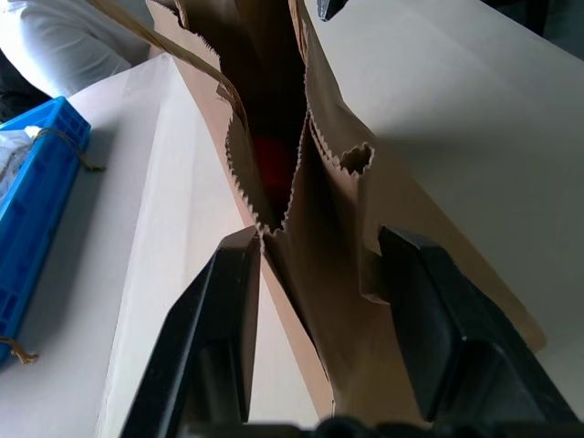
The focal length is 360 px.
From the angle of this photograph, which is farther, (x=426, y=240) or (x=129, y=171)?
(x=129, y=171)

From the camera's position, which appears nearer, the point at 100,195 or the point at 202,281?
the point at 202,281

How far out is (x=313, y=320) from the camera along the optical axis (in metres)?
0.089

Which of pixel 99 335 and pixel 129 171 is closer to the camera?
pixel 99 335

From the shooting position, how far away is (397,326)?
83 mm

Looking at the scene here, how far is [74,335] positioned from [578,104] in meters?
0.375

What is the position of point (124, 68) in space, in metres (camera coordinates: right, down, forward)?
(-0.349, -0.314, 0.747)

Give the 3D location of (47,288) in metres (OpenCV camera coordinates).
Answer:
(-0.208, 0.060, 0.303)

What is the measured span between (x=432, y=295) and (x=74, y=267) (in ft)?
1.064

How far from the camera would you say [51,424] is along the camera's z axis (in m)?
0.216

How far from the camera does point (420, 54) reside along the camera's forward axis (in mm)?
319

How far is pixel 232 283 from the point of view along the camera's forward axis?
0.069 meters

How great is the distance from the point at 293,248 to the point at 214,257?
1.8cm

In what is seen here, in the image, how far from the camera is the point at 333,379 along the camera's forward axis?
0.093 metres

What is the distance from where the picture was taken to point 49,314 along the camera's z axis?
283 mm

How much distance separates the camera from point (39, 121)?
464 mm

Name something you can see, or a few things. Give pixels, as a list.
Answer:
- plush toy (275, 164)

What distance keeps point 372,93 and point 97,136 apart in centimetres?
36.1
